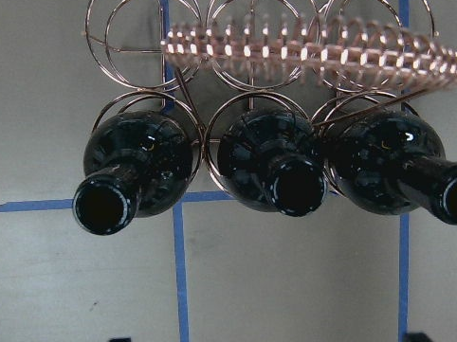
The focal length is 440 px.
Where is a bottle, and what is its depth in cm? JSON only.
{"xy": [137, 154], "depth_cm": 25.2}
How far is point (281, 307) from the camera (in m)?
0.47
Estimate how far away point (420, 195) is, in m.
0.22
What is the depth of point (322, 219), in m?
0.46
